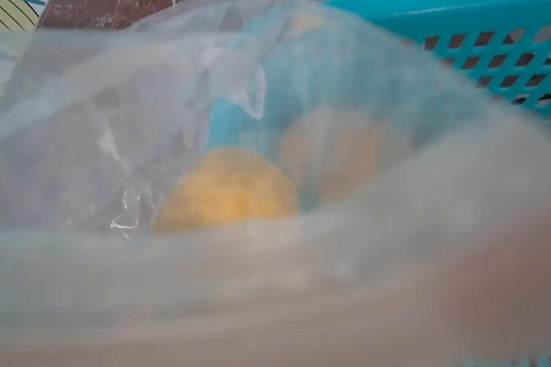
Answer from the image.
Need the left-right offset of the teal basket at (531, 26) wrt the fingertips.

0.126m right.

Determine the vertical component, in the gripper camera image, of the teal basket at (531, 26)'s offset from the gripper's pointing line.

0.093m up.

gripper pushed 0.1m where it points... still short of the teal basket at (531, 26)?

No.

